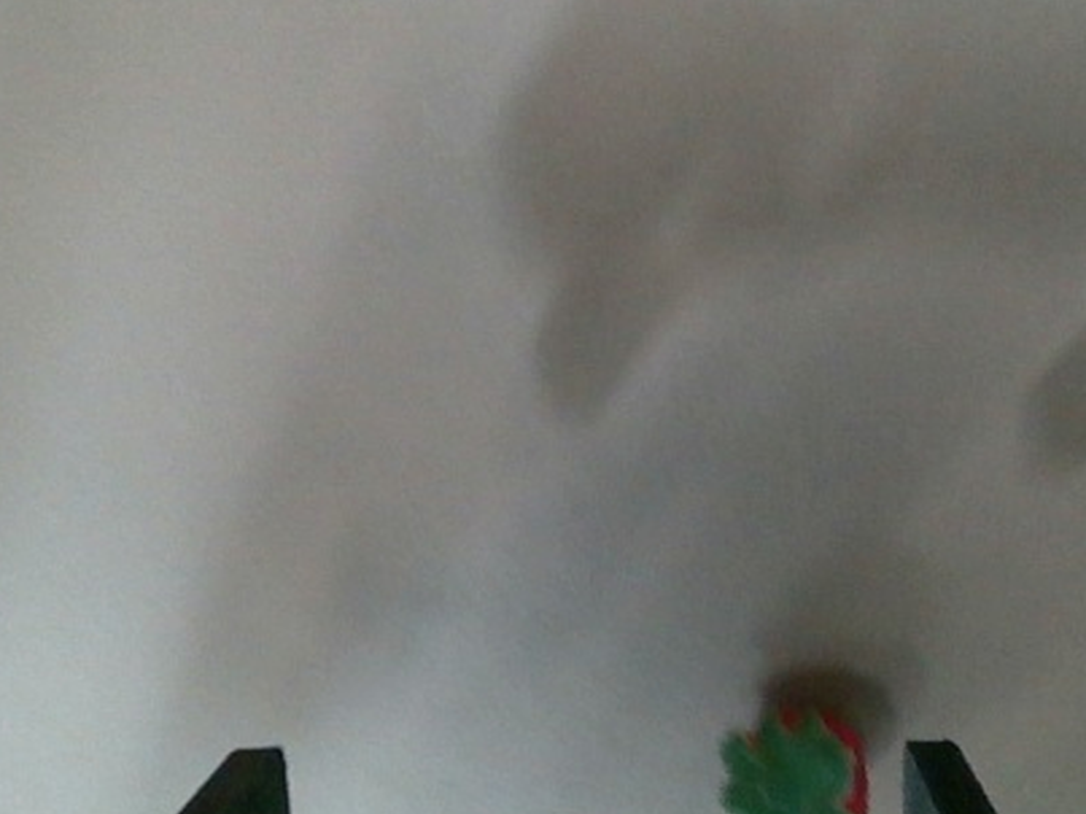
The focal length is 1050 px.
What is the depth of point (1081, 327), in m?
0.18
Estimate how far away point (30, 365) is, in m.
0.22
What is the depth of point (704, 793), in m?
0.25
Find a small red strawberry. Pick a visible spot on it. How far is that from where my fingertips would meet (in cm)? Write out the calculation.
Where the fingertips would meet: at (598, 758), depth ≈ 16.4 cm
Small red strawberry: at (796, 791), depth ≈ 21.4 cm
Ahead = object depth - fingertip depth = 21.4 - 16.4 = 5.0 cm
Right of the fingertips ≈ 3.7 cm
Down from the fingertips ≈ 2.5 cm
Total distance = √(ahead² + right² + down²) = √(5.0² + 3.7² + 2.5²) = 6.7 cm
